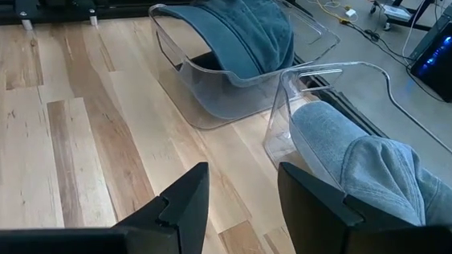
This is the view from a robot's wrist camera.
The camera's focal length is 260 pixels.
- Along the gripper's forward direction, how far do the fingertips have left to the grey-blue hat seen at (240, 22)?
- around 286 millimeters
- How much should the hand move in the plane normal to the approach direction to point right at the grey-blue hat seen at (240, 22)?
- right: 12 millimeters, then up: 64 millimeters
